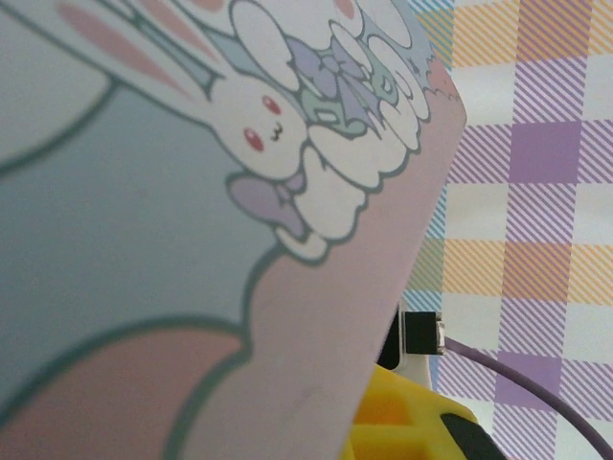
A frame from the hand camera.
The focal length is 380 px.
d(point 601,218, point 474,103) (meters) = 0.246
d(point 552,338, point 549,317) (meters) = 0.033
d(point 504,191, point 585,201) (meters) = 0.108
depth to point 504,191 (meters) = 0.569
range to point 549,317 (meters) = 0.565
